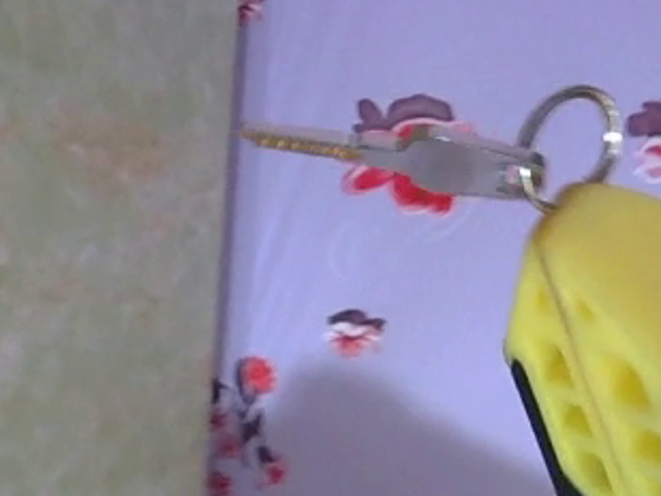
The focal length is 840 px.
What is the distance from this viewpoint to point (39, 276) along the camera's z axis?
1.269 feet

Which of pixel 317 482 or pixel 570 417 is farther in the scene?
pixel 317 482

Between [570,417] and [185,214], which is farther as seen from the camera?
[185,214]

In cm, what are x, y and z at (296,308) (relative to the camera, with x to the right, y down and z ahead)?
(-2.7, 4.7, 65.3)

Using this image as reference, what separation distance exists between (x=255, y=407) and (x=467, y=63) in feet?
1.01

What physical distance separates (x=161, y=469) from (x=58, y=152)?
239 mm

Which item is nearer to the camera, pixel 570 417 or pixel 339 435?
pixel 570 417

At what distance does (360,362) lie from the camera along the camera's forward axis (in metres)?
0.64

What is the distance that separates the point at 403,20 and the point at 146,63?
23.5cm

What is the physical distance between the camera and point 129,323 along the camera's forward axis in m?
0.48

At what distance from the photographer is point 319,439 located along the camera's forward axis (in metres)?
0.65

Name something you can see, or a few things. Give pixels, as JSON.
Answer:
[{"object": "key", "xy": [431, 157]}]

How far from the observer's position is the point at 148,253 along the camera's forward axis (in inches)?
19.63

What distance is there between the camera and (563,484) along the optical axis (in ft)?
0.56

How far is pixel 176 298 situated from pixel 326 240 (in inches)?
5.84

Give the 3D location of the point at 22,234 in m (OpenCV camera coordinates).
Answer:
(-0.138, -0.006, 0.371)

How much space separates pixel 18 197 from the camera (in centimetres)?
36.6

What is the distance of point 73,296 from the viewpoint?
416mm
